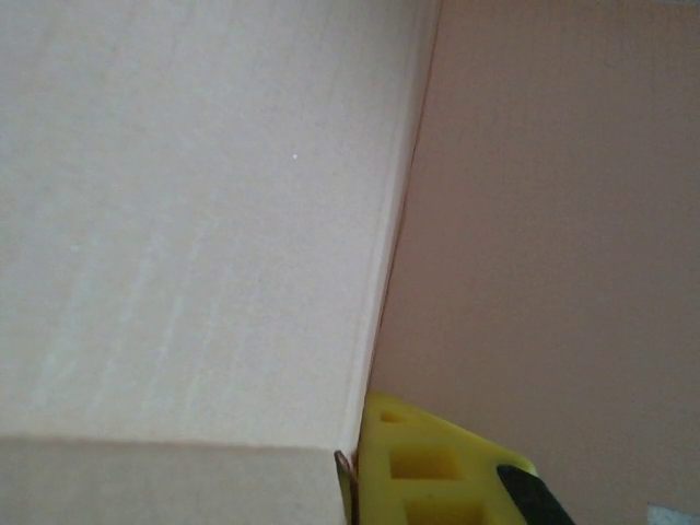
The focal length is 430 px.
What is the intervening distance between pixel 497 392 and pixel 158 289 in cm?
7.5

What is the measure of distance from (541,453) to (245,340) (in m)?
0.07

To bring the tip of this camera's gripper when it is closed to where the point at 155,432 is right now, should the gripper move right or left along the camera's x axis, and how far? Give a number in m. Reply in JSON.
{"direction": "left", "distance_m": 0.025}

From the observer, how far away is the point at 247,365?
6.1 cm

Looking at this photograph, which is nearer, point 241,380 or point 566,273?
point 241,380

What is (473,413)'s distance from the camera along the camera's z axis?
9.4 cm

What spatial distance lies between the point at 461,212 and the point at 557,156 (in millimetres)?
29

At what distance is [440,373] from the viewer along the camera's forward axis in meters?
0.10

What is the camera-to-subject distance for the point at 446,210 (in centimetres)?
10.5

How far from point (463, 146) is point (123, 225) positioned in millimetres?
86

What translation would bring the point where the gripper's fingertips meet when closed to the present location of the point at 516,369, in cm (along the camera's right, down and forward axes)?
(3.6, -1.0, 0.2)

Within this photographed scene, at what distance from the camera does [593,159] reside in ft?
0.35

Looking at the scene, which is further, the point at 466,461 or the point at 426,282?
the point at 426,282

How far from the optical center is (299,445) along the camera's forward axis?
6.7 centimetres

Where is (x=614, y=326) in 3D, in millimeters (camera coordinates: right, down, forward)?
(60, 15, 96)

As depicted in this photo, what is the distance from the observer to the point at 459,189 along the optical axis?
10.6 cm

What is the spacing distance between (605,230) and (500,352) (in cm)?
4.0

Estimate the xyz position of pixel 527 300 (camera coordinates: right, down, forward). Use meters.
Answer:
(0.041, 0.009, 0.099)

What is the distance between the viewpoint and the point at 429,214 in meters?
0.10

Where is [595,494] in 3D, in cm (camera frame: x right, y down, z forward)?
(5.1, 4.8, 8.7)

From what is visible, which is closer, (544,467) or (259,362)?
(259,362)

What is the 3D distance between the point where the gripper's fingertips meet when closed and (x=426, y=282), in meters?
0.04

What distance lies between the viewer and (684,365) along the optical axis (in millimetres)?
93
